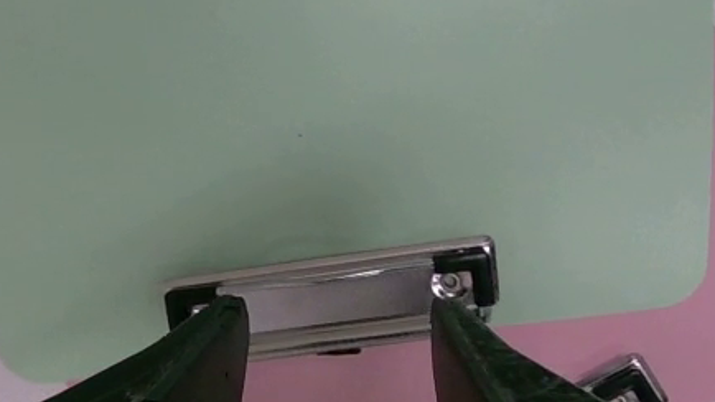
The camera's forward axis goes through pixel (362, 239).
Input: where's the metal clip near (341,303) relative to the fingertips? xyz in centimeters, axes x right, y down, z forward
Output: 0.0, 0.3, 4.4
